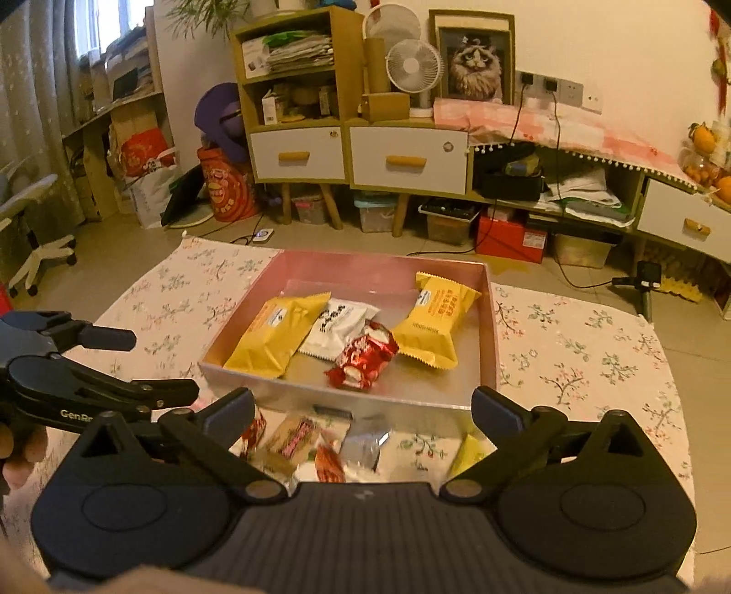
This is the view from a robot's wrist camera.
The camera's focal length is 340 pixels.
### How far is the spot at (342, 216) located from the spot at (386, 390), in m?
1.07 metres

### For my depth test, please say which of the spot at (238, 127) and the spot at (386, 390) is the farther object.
the spot at (238, 127)

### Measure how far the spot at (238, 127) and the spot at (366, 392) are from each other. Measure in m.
1.22 metres

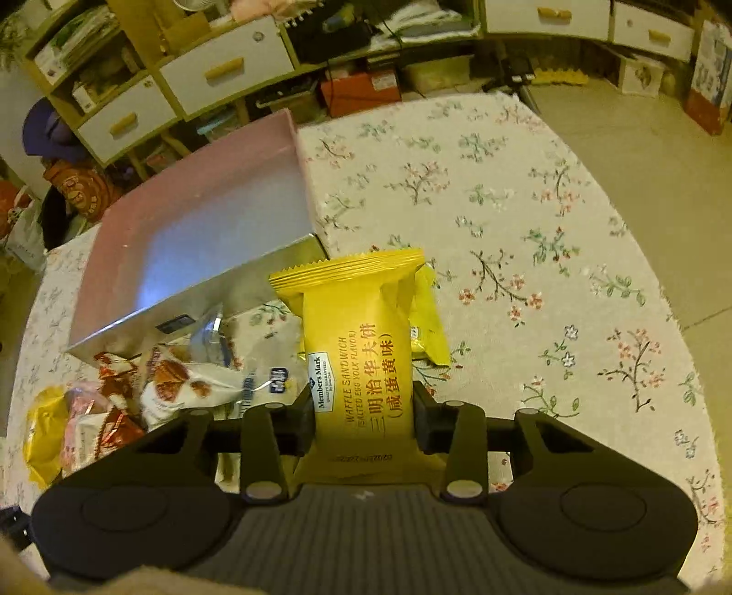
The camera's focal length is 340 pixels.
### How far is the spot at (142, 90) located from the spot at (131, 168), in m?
0.34 metres

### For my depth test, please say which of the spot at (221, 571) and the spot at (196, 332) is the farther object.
the spot at (196, 332)

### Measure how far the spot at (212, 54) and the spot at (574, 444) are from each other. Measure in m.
1.08 metres

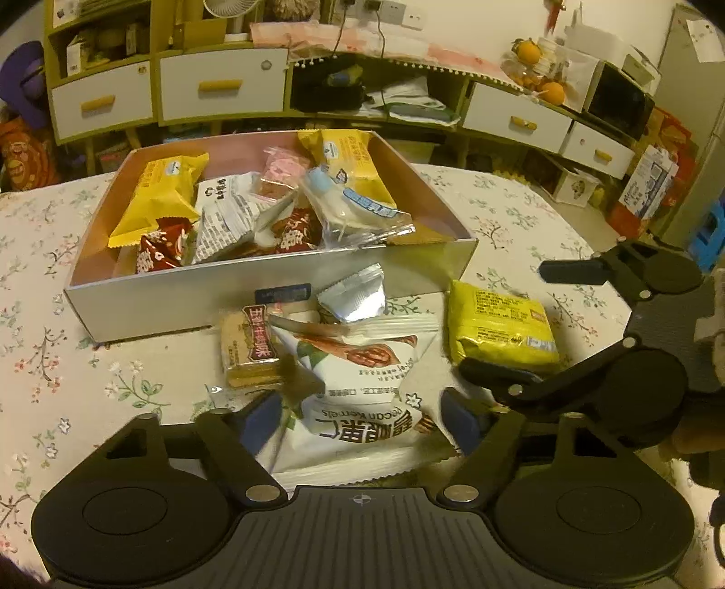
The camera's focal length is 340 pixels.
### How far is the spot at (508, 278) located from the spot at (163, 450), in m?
0.27 metres

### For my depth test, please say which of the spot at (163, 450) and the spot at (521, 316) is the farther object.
the spot at (521, 316)

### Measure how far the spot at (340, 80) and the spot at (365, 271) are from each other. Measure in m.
0.85 metres

